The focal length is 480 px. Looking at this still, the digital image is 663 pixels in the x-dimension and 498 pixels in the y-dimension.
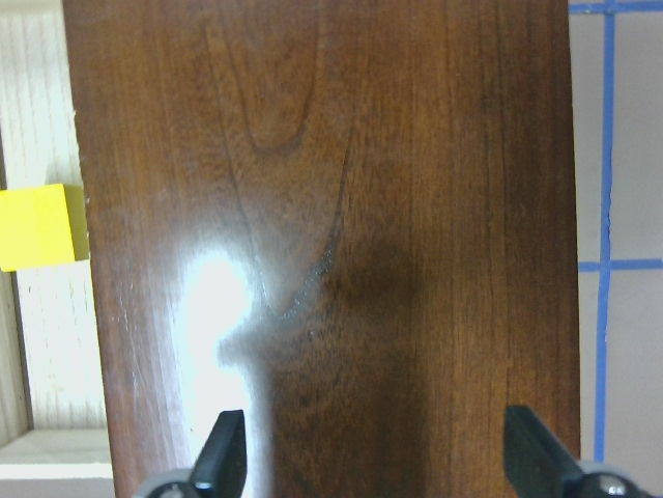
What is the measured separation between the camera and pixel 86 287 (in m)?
0.349

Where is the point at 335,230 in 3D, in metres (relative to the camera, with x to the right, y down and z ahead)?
(-0.001, -0.009, 0.255)

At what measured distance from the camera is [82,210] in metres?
0.305

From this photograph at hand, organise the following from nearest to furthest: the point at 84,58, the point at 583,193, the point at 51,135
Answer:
the point at 84,58
the point at 51,135
the point at 583,193

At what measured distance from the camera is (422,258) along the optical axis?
0.837ft

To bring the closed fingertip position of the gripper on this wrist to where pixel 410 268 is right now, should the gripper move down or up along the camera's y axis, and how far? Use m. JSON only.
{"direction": "up", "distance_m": 0.048}

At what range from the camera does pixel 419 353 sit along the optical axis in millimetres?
259

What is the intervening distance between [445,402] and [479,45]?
0.189m

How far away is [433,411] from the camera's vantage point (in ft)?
0.857

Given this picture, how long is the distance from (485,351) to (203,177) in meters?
0.177

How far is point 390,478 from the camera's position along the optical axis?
0.868 feet

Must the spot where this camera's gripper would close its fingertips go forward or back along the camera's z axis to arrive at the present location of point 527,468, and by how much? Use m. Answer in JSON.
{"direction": "back", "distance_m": 0.032}

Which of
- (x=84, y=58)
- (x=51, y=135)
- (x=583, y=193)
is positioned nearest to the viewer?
(x=84, y=58)

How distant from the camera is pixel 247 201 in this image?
254 mm

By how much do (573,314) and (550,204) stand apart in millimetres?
61

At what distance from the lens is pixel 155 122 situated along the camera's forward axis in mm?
251

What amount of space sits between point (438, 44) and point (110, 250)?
0.204 meters

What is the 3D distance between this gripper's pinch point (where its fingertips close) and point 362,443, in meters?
0.114

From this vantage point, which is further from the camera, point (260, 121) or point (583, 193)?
point (583, 193)

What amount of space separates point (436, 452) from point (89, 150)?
9.75 inches

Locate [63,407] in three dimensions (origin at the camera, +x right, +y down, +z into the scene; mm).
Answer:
(-204, 119, 358)

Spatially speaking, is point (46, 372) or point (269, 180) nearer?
point (269, 180)

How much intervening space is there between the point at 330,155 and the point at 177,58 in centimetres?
9.4

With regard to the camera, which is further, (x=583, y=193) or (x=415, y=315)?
(x=583, y=193)

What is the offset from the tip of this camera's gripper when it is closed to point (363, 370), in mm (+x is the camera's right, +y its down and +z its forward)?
(3, 8, 100)

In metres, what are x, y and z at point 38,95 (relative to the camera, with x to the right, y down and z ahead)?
(-0.211, -0.108, 0.339)

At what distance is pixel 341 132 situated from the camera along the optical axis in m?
0.251
